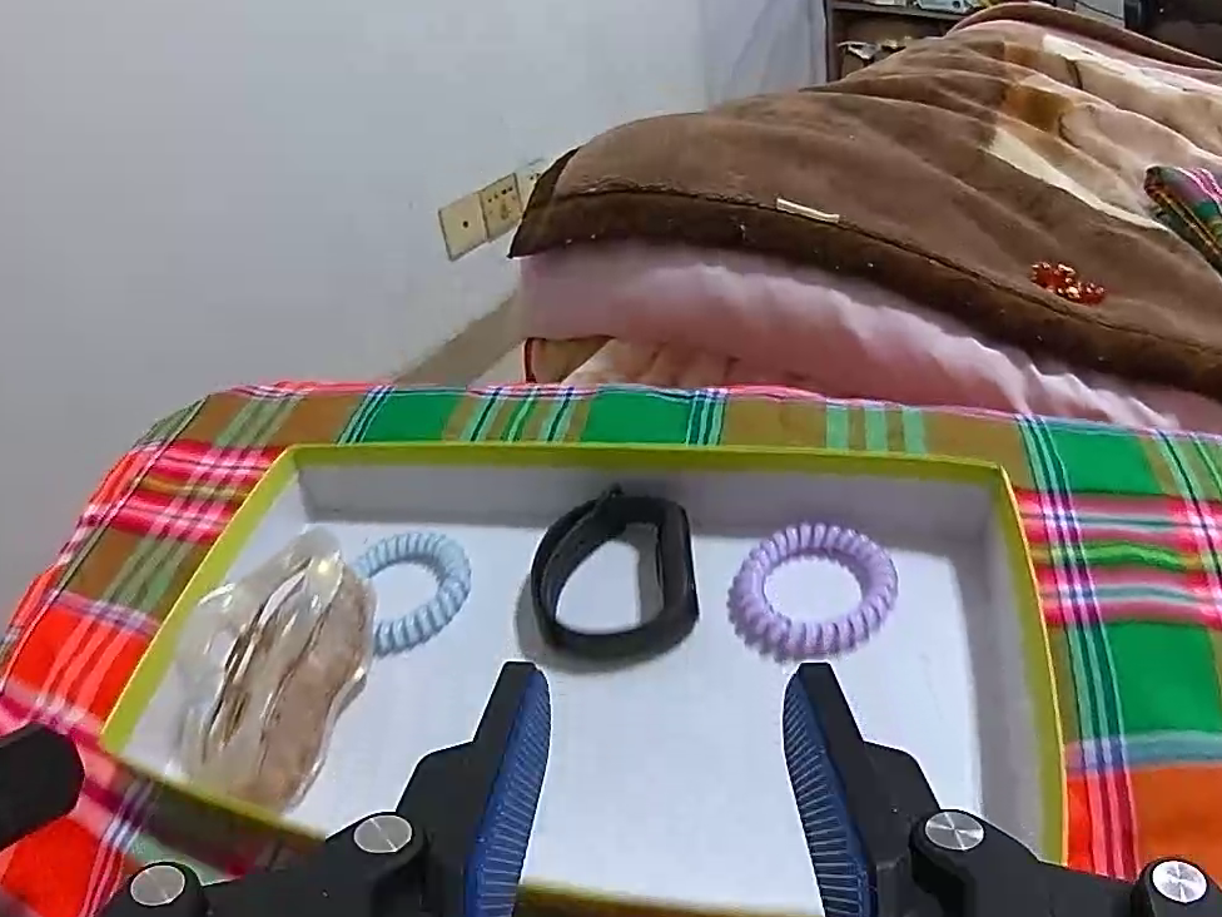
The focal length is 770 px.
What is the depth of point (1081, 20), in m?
1.19
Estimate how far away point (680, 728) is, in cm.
21.8
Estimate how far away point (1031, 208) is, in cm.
50.9
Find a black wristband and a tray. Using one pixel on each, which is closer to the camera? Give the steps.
Black wristband: at (600, 519), depth ≈ 26.9 cm
Tray: at (669, 808), depth ≈ 20.0 cm
Compare the depths: 20.0 < 26.9
Closer: tray
